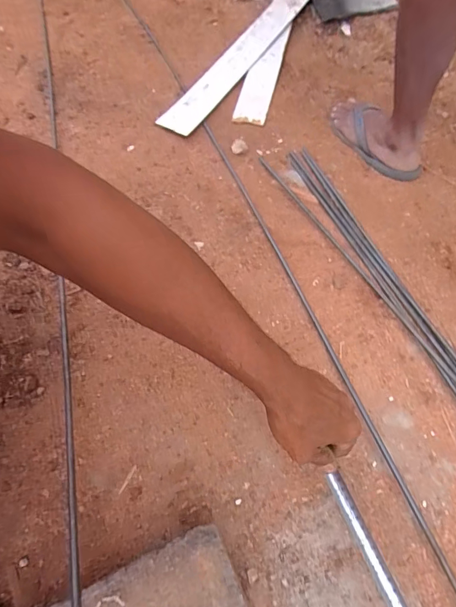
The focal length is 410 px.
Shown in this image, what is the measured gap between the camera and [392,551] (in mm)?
471

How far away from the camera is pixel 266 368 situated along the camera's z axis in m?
0.350

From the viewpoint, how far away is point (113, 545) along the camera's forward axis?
48.3cm

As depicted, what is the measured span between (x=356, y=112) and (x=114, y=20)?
2.356 ft

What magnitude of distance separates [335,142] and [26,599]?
912 mm

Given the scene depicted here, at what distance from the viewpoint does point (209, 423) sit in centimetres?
53.9

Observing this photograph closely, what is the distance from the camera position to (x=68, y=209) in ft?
0.878

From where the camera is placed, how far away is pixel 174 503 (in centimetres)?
49.6

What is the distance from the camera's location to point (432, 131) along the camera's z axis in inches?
36.44

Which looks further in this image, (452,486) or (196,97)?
(196,97)

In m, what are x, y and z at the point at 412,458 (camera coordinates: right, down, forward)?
(0.247, 0.206, 0.520)

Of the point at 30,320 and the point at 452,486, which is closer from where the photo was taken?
the point at 452,486

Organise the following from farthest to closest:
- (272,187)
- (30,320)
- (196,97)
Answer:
(196,97) → (272,187) → (30,320)

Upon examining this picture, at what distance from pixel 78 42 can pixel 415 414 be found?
1125mm

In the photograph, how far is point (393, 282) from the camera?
668mm

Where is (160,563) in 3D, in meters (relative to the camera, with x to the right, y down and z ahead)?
(-0.064, 0.259, 0.404)

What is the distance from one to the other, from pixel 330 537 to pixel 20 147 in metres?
0.510

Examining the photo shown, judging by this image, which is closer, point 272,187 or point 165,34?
point 272,187

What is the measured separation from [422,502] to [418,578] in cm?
8.2

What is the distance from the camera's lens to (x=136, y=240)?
28.6 cm

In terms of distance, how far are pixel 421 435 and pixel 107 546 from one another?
0.423 metres

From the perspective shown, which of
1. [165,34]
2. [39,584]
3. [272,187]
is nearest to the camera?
[39,584]

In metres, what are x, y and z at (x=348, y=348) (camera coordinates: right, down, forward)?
(0.184, 0.067, 0.597)
